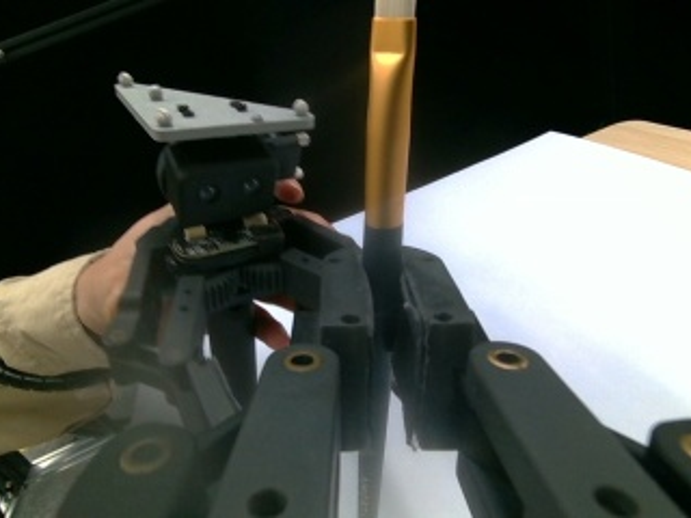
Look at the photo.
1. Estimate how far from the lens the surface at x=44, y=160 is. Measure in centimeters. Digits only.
101.5
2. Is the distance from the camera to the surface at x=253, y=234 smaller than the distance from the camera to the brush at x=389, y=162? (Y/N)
N
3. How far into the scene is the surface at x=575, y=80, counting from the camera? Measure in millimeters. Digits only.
1321
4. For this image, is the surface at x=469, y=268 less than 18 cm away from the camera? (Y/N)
N
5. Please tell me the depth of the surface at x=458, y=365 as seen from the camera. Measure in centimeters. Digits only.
8.0
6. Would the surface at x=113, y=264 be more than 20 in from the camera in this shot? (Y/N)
N
